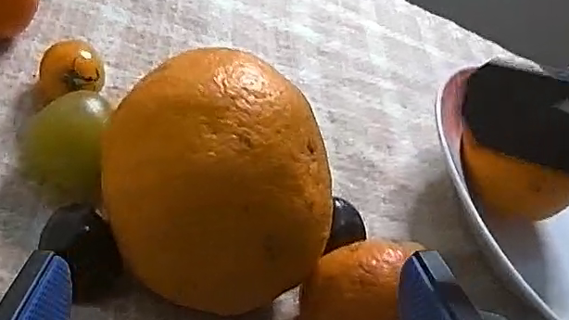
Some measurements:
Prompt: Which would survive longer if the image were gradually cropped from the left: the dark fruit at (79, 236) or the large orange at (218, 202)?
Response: the large orange

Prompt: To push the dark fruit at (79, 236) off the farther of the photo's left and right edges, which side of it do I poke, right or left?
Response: left

